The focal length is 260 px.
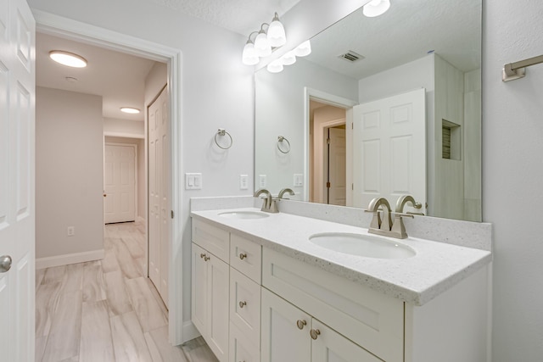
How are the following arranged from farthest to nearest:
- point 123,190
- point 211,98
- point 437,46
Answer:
point 123,190 > point 211,98 > point 437,46

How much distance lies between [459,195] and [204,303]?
59.1 inches

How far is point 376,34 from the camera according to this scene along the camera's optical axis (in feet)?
4.39

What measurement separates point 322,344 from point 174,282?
1.30 m

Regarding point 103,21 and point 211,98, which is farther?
point 211,98

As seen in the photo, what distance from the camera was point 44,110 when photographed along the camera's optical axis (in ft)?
10.8

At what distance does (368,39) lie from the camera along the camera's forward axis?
1373mm

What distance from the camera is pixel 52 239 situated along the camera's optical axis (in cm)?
335

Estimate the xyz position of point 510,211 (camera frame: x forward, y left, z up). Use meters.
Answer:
(0.91, -0.84, -0.11)

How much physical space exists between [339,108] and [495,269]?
1.04 metres

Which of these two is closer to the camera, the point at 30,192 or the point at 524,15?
the point at 524,15

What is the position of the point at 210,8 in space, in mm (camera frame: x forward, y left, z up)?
(1762, 413, 1173)

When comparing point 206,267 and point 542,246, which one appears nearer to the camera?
point 542,246

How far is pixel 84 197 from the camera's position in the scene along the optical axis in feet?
11.7

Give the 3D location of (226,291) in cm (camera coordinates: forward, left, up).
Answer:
(138, 24, -59)

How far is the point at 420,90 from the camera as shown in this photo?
45.7 inches

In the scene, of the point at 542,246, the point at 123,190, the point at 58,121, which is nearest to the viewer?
the point at 542,246

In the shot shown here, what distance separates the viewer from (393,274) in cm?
70

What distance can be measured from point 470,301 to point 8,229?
1.64m

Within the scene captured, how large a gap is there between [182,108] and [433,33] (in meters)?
1.49

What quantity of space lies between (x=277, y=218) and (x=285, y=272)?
2.23ft

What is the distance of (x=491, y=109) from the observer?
0.96 meters

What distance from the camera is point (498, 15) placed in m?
0.94
